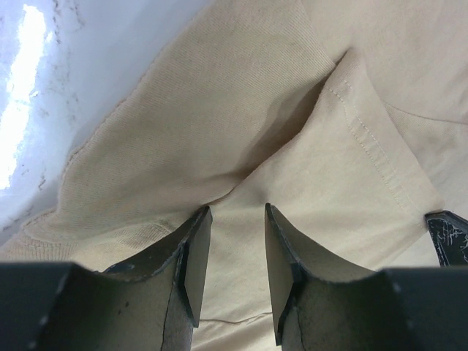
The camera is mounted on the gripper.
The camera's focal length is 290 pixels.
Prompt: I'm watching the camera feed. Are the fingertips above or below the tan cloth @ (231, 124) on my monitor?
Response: Below.

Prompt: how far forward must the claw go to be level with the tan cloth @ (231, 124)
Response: 2.0 cm.

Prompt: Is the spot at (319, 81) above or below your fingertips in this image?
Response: Above.

